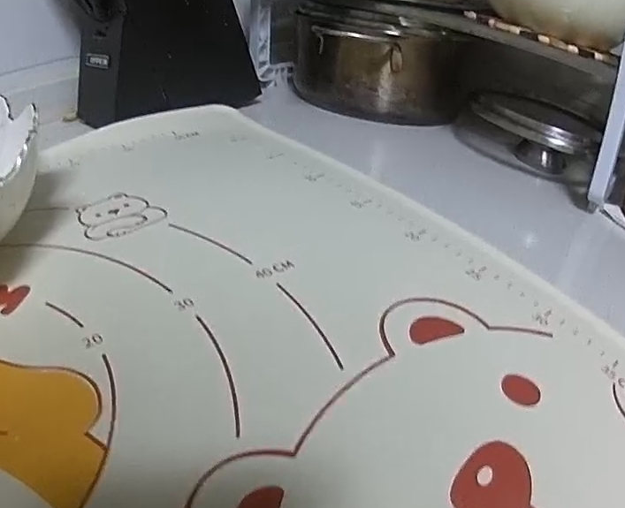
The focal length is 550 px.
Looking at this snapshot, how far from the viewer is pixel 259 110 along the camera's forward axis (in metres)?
0.550

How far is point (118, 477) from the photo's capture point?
6.76 inches

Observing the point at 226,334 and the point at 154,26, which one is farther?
the point at 154,26

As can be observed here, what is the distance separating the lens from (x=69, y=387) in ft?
0.674

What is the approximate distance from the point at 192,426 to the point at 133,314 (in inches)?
3.05

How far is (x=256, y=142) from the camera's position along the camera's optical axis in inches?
18.24

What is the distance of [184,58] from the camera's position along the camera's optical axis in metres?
0.476

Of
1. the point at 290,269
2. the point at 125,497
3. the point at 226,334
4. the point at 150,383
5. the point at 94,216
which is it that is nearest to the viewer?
the point at 125,497

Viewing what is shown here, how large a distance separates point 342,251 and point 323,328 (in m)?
0.074

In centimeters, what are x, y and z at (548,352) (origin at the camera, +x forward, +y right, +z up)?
(26.1, 12.3, -4.4)

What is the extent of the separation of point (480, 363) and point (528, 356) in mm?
31

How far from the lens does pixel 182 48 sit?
470mm

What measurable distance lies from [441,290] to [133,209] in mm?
199

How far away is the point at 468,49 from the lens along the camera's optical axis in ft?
1.954

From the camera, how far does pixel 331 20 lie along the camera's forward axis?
52.0 cm

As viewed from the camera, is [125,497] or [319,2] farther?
[319,2]

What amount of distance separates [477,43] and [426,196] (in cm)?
30.4

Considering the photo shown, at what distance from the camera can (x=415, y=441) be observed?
0.665 ft

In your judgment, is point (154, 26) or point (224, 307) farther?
point (154, 26)

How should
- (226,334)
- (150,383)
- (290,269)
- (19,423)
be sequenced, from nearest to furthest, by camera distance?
(19,423) < (150,383) < (226,334) < (290,269)

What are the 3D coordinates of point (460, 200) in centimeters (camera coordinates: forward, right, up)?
(40.9, 11.3, 4.4)

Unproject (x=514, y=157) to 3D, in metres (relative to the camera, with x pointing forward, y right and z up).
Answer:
(0.528, 0.207, 0.105)

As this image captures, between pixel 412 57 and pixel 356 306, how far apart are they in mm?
337
